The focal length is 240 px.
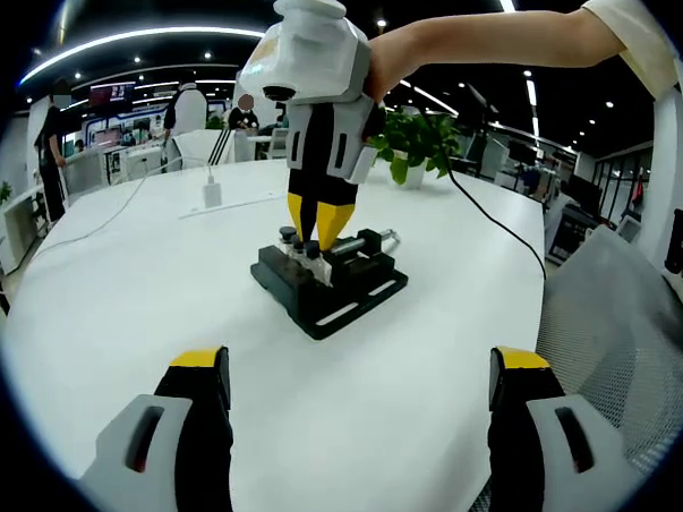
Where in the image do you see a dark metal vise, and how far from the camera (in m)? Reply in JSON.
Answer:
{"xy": [349, 298], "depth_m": 0.254}

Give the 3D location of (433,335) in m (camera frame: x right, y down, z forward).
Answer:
(0.092, 0.082, 0.222)

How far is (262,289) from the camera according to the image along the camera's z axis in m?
0.260

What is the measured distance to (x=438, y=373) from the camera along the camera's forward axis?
0.589 feet

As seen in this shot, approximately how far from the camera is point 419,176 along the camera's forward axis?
0.771 meters

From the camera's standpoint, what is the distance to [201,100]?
140.4cm

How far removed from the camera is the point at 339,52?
4.09 inches

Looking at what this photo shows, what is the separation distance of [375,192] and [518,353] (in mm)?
687

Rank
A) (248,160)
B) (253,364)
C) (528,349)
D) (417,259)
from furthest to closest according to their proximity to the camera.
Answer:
(248,160) → (417,259) → (528,349) → (253,364)

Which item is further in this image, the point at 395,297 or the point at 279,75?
the point at 395,297

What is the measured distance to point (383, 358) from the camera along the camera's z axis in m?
0.194

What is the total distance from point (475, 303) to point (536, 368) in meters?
0.226

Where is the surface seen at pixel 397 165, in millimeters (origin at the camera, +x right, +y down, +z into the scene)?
(182, -298, 740)

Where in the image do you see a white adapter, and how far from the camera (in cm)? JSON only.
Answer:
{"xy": [212, 193], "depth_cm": 44.3}

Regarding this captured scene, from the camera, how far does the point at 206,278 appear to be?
261mm

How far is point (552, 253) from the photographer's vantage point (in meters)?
2.102

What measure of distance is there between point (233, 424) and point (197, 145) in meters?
1.188

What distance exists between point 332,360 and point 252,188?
1.879 ft

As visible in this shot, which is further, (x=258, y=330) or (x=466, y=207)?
(x=466, y=207)

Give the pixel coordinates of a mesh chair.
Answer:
[619,325]
